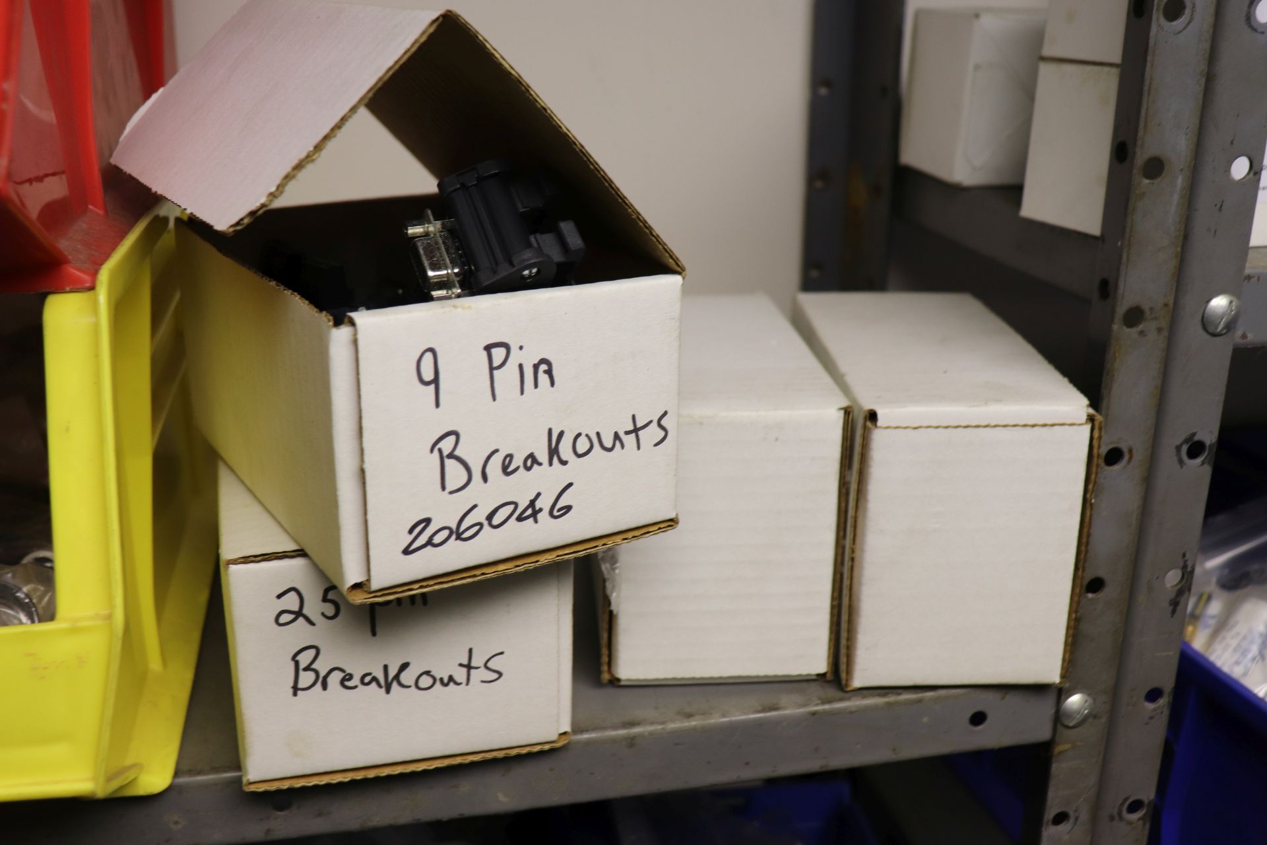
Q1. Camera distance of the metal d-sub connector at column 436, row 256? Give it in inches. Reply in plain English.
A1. The range from the camera to the metal d-sub connector at column 436, row 256 is 21 in.

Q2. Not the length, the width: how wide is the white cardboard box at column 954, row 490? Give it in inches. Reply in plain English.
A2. The width of the white cardboard box at column 954, row 490 is 4 in.

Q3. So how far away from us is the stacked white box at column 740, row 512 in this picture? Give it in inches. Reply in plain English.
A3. From the lens, the stacked white box at column 740, row 512 is about 24 in away.

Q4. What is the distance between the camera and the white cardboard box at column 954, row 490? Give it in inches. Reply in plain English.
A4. The white cardboard box at column 954, row 490 is at a depth of 24 in.

